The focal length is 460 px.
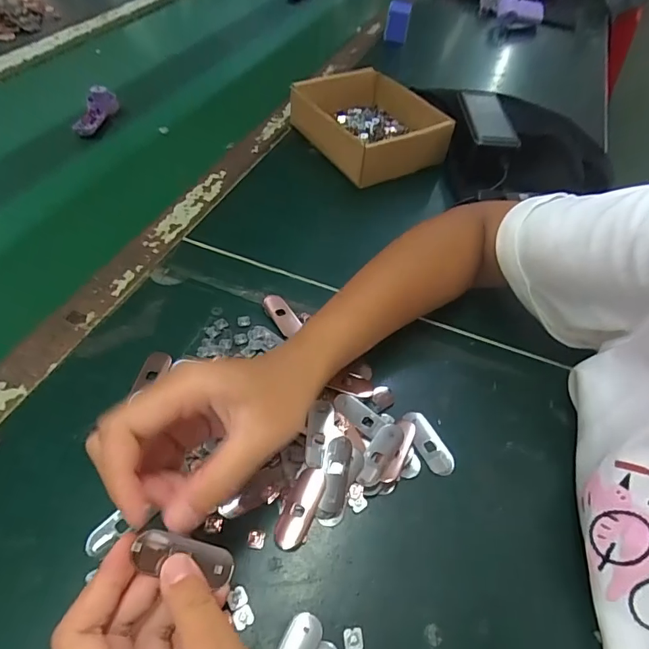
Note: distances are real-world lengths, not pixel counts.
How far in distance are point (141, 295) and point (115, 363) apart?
7.5 cm

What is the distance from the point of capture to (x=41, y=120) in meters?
0.77

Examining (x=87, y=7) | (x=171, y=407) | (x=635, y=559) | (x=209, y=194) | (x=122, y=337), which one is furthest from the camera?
(x=87, y=7)

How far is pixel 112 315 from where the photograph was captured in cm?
38.3

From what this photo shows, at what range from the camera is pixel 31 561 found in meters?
0.27

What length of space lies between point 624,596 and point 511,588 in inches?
2.21

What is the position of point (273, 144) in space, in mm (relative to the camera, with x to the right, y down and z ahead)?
(-64, -225, 570)

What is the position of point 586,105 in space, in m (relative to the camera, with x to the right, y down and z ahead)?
(0.658, -0.551, 1.149)

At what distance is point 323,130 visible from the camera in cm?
51.3

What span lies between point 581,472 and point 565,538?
0.139 ft

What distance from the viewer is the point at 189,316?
385mm

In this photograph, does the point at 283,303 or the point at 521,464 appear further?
the point at 283,303

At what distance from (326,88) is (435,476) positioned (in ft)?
1.64

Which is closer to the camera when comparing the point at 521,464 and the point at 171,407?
the point at 171,407

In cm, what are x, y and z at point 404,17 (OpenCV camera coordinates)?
(14.2, -54.7, 81.3)

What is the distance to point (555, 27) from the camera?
97.2cm

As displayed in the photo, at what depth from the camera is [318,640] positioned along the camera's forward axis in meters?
0.24

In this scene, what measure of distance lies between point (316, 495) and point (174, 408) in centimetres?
12.3

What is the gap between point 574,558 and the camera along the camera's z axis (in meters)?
0.28

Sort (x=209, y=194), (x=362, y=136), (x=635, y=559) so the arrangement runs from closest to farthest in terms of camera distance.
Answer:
(x=635, y=559), (x=209, y=194), (x=362, y=136)

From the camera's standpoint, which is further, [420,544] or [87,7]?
[87,7]

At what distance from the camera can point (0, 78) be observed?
673 millimetres

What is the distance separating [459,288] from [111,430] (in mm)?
283
